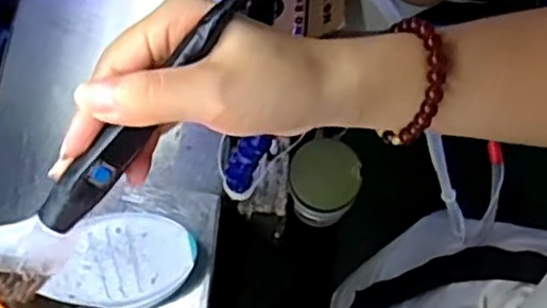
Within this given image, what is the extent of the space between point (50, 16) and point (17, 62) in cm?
6.1

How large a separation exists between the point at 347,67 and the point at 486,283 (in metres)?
0.212

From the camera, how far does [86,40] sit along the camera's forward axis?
0.735 m

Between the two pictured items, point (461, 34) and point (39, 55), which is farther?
point (39, 55)

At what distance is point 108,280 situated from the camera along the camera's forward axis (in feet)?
2.106

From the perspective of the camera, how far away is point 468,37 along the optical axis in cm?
32.5

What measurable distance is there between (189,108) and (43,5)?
0.523 metres

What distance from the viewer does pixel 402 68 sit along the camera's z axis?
310 millimetres

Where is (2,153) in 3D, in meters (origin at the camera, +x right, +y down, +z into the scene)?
(-0.261, -0.001, 0.684)

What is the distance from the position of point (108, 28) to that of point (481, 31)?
49.6 centimetres

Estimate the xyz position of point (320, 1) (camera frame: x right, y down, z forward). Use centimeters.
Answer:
(5.6, -18.4, 85.6)

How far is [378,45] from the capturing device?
1.017 ft

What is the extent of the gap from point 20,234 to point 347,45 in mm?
158

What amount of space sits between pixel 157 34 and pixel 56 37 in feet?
1.598

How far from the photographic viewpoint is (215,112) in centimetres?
27.2

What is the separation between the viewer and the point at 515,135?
14.34 inches

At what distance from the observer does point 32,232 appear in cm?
29.4

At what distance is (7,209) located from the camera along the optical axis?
675 millimetres

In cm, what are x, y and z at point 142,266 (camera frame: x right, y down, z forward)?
(-11.7, 10.0, 64.5)
